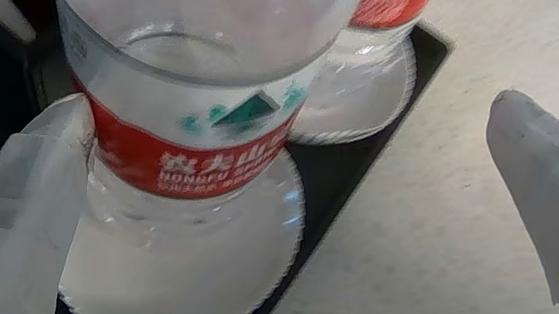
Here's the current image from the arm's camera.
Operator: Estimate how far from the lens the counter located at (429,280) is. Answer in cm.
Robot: Estimated at 23.3 cm.
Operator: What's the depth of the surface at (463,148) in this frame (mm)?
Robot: Approximately 269 mm.
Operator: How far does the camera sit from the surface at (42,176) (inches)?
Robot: The camera is 3.7 in from the surface at (42,176).
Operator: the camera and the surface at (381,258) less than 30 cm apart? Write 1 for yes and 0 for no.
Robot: 1
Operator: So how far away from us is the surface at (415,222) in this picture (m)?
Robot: I'd say 0.244 m.
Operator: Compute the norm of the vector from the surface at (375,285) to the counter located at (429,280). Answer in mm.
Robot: Best guess: 25 mm.
